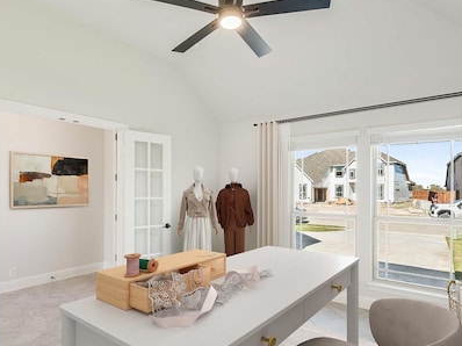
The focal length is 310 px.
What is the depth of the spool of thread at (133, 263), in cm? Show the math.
Endpoints: (132, 253), (132, 277)
True span ≈ 9.6 cm
Span in pixels = 277 − 253 = 24 px
Distance = focal length × true span ÷ span in pixels = 310 × 9.6 ÷ 24 = 124.0 cm
